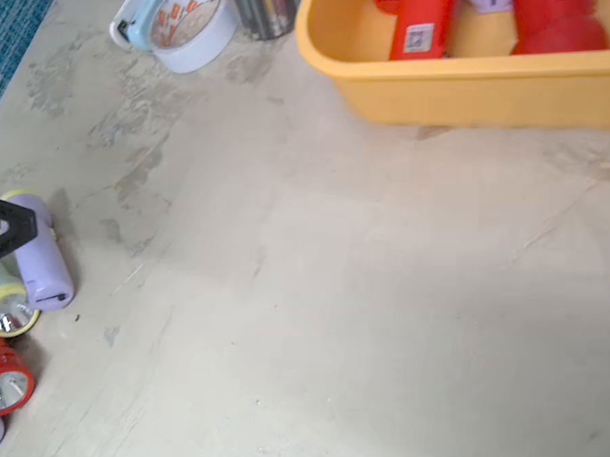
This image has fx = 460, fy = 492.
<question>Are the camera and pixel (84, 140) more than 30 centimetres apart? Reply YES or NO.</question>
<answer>YES.</answer>
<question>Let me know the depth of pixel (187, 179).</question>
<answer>Approximately 39.2 centimetres.</answer>
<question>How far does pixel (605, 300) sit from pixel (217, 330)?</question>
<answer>Approximately 22.4 centimetres.</answer>
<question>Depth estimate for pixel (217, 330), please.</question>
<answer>Approximately 31.6 centimetres.</answer>
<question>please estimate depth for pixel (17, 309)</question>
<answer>Approximately 37.7 centimetres.</answer>
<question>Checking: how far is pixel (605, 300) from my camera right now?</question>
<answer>Approximately 24.3 centimetres.</answer>
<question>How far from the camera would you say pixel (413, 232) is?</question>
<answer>Approximately 29.6 centimetres.</answer>
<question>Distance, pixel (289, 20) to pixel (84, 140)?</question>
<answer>Approximately 24.2 centimetres.</answer>
